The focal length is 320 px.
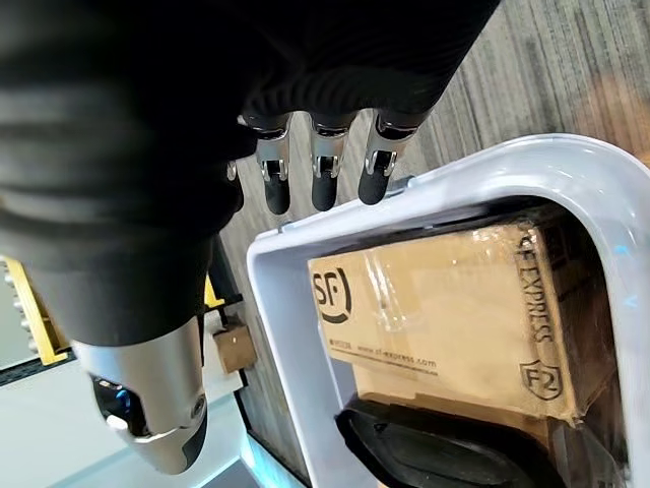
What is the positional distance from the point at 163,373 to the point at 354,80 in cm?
7.8

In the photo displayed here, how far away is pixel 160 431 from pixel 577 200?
0.586 ft

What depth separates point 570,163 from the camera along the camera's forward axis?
0.456 feet

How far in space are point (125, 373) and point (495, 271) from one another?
17.1 centimetres

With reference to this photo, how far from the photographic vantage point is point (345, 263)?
260 millimetres

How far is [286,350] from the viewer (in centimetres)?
38.6

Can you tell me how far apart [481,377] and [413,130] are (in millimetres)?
156

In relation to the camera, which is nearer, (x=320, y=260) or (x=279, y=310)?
(x=320, y=260)

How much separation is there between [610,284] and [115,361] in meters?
0.195

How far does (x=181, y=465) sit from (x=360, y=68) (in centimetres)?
10.9

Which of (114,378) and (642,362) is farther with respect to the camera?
(642,362)

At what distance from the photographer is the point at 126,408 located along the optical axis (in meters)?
0.073

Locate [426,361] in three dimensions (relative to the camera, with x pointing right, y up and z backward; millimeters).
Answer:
(83, -73, -230)

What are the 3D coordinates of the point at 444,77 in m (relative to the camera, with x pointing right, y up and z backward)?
(0.032, 0.044, -0.077)

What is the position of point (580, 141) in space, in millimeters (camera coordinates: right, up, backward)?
(115, 50, -136)

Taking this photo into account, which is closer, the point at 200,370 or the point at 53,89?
the point at 53,89

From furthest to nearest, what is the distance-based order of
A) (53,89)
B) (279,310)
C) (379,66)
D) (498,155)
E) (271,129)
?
1. (279,310)
2. (498,155)
3. (271,129)
4. (379,66)
5. (53,89)

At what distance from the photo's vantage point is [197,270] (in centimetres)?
6.7

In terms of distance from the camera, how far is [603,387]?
0.602 ft

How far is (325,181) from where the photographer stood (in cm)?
16.8

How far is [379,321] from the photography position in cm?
25.3

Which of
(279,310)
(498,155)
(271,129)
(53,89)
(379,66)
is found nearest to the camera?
(53,89)

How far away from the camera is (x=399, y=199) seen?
205 mm
